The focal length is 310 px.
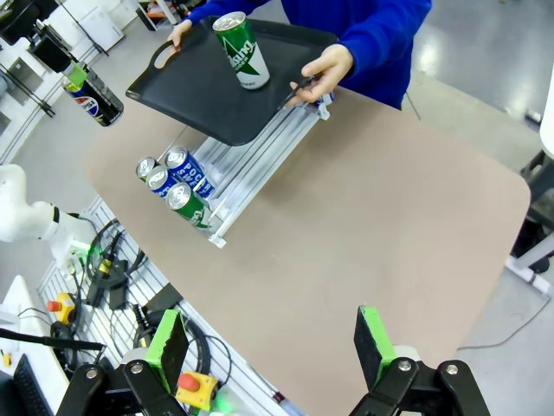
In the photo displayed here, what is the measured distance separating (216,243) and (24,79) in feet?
13.25

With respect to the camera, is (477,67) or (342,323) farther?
(477,67)

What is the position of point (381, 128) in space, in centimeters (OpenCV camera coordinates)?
(22.1, -18.3, 62.9)

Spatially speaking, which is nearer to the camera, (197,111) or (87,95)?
(87,95)

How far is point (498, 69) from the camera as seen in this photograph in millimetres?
1598

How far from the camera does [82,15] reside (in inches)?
110.33

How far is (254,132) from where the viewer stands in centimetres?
48.1

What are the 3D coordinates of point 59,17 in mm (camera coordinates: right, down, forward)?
(-2651, -2393, 2590)

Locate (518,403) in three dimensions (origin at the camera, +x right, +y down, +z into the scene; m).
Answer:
(1.093, 0.855, 0.927)

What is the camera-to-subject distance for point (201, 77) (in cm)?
58.8

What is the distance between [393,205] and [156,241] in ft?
1.70

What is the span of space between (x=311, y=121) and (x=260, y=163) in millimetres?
148

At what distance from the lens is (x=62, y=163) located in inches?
99.09

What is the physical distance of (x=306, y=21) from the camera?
0.65 metres

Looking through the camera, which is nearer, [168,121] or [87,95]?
[87,95]

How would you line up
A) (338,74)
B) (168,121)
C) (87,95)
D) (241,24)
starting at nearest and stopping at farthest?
(87,95) → (241,24) → (338,74) → (168,121)

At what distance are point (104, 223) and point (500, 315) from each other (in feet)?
5.51

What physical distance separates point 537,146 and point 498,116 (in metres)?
0.31

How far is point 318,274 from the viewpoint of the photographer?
1.813 feet

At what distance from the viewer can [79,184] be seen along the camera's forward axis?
2290mm

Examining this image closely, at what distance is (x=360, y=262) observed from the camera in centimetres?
53.8

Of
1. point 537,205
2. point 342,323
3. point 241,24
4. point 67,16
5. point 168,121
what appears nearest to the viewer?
point 241,24

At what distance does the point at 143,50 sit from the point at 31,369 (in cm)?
313.6
